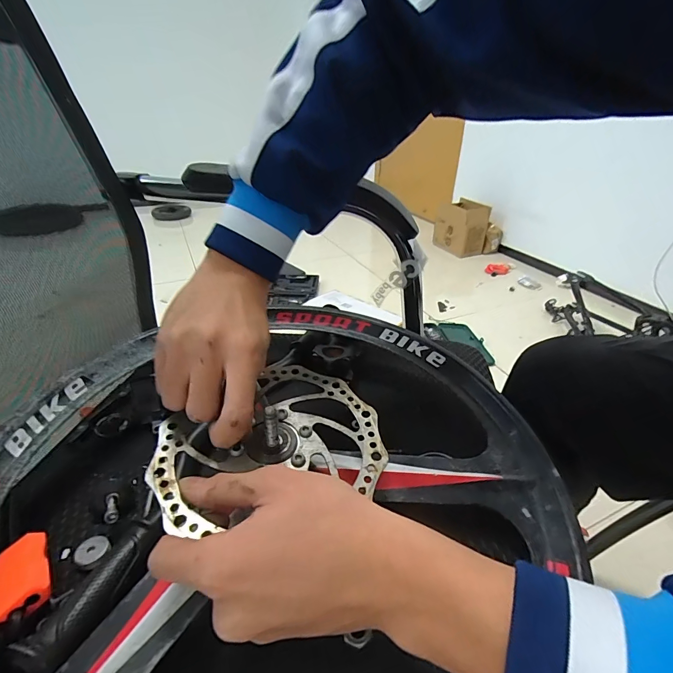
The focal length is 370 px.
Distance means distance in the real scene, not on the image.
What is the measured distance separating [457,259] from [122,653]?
2103 millimetres

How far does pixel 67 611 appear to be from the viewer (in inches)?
8.36

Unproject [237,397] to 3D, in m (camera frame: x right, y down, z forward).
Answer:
(-0.059, 0.036, 0.223)

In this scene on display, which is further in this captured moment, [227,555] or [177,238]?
[177,238]

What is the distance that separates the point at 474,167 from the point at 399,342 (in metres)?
1.81

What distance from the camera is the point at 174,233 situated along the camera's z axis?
2.11 metres

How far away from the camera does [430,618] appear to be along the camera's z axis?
0.16m

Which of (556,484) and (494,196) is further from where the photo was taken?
(494,196)

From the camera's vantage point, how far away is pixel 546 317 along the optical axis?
1.46 m

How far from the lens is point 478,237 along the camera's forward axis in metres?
2.00

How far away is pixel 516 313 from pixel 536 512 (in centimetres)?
139.2

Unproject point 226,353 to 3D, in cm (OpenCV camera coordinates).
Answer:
(-6.7, 1.0, 23.0)

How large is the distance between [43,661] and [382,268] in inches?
75.99

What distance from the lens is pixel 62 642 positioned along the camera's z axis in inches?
7.83

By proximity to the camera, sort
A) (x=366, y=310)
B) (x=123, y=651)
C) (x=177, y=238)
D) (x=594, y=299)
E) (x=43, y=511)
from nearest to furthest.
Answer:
(x=123, y=651), (x=43, y=511), (x=366, y=310), (x=594, y=299), (x=177, y=238)

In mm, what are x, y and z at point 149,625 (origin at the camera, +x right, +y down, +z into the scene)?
(-99, 153, 198)

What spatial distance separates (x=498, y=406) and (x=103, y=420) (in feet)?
1.23

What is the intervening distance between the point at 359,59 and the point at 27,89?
32.6 centimetres

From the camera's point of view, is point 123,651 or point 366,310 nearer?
point 123,651

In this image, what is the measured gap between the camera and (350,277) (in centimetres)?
193.1

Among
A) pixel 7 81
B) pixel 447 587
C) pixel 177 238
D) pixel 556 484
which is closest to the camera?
pixel 447 587

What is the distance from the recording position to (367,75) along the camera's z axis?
27.6 centimetres

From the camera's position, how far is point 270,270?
295mm
